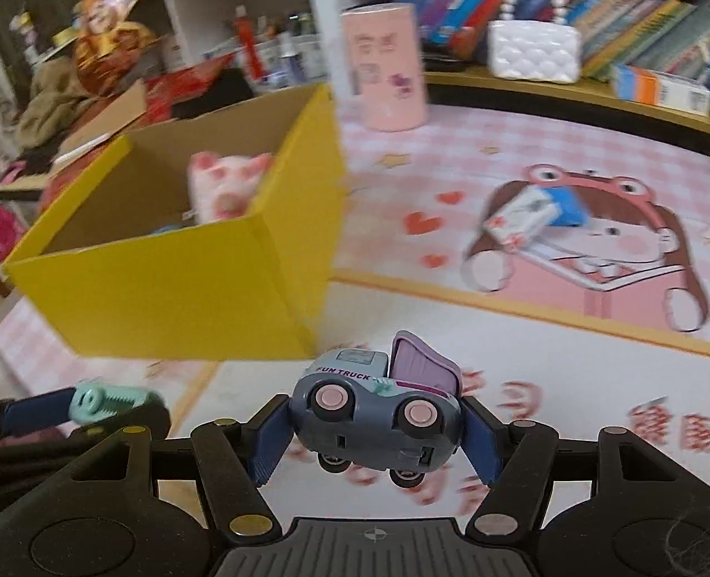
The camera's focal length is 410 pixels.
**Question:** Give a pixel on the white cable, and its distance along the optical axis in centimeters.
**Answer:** not in this picture

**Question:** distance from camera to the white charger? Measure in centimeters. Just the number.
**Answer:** no white charger in this image

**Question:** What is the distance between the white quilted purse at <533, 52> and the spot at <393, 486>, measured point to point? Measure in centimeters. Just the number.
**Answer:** 53.6

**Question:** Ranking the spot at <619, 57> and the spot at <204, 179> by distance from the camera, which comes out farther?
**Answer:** spot at <619, 57>

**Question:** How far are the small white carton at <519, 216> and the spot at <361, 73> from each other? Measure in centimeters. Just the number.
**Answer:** 28.6

